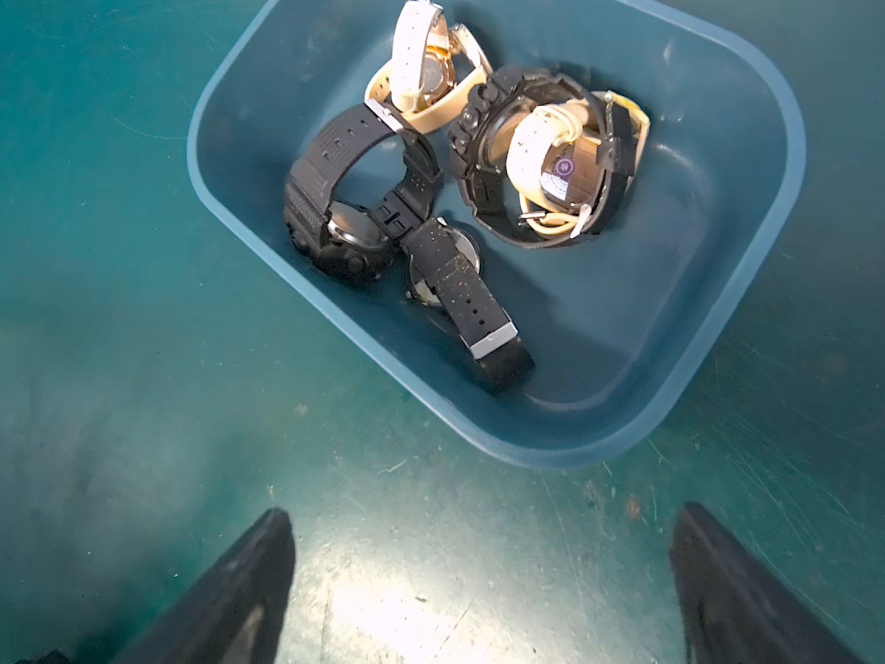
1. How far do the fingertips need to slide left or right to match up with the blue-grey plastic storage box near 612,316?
Maybe 0.062 m to the right.
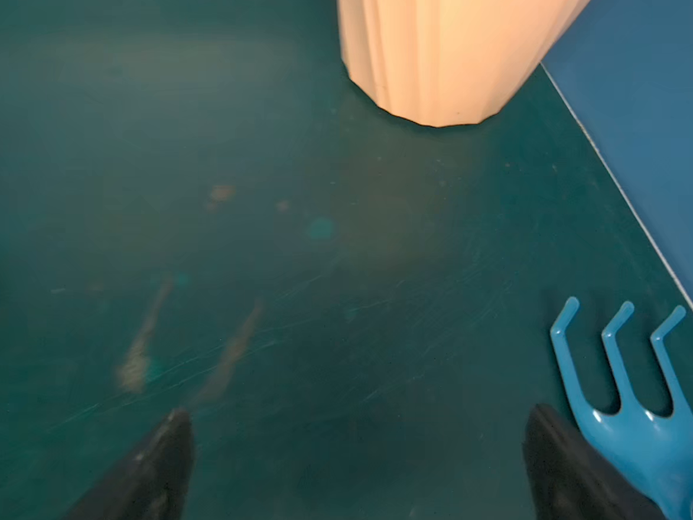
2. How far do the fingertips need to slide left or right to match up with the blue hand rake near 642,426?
Maybe 0.158 m to the right.
